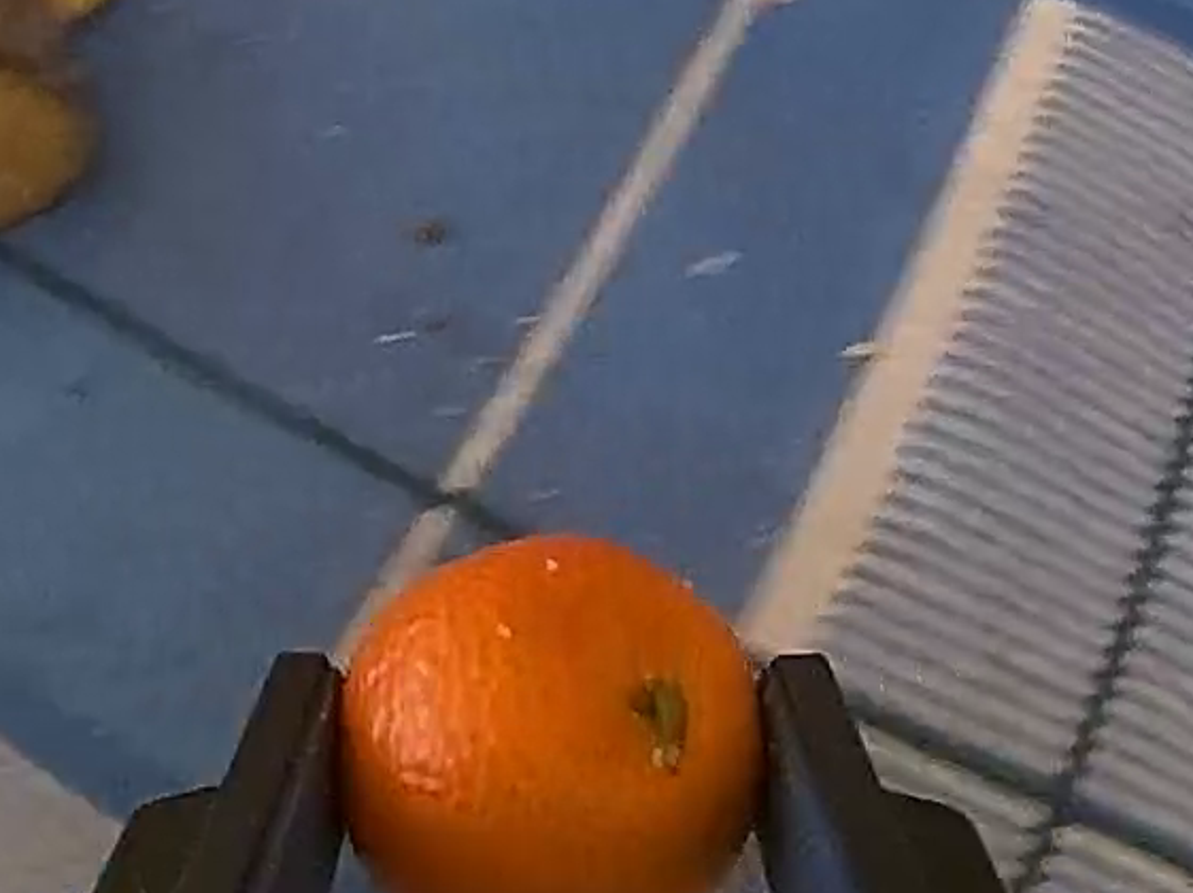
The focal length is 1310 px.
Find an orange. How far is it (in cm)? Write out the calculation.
Location: (545, 719)
Opposite edges: (341, 751), (760, 751)
Size in pixels = 760 - 341 = 419 px
True size ≈ 3.5 cm
Distance = focal length × true size / size in pixels = 1310 × 3.5 / 419 = 10.9 cm
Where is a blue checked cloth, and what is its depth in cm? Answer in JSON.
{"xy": [921, 1], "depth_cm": 17.7}
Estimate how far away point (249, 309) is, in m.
0.160
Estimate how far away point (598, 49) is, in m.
0.174
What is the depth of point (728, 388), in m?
0.154
